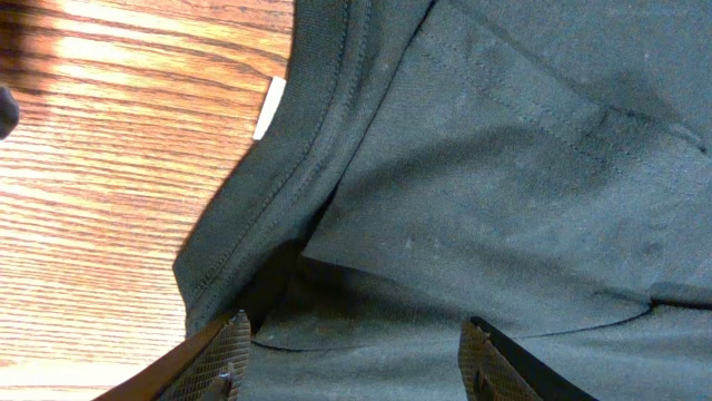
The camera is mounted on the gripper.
Which side is the black fabric at (478, 167) on compared to the white tag in the image, right or left? right
For reaching the black fabric at (478, 167), does the white tag go up or down in the picture? down
